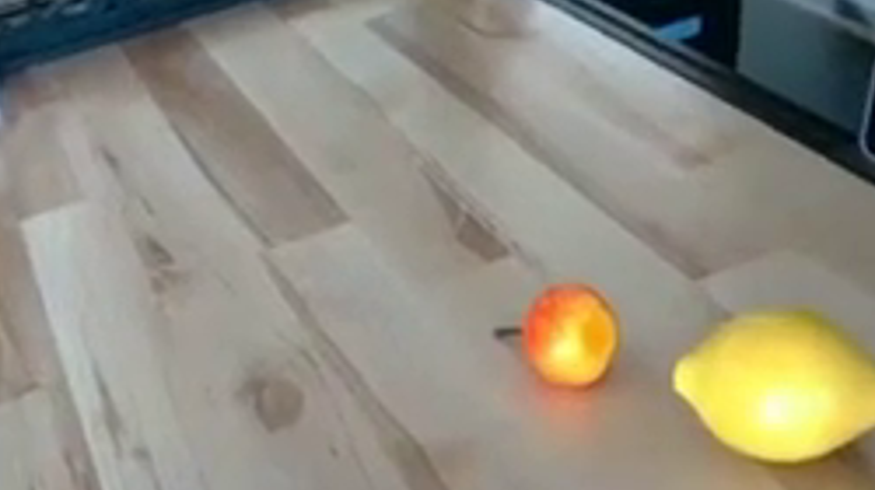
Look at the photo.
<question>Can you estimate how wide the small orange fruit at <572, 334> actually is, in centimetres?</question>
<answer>3.1 centimetres</answer>
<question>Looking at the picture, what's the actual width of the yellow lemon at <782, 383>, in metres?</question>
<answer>0.047 metres</answer>
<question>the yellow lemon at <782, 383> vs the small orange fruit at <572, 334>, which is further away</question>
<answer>The small orange fruit</answer>
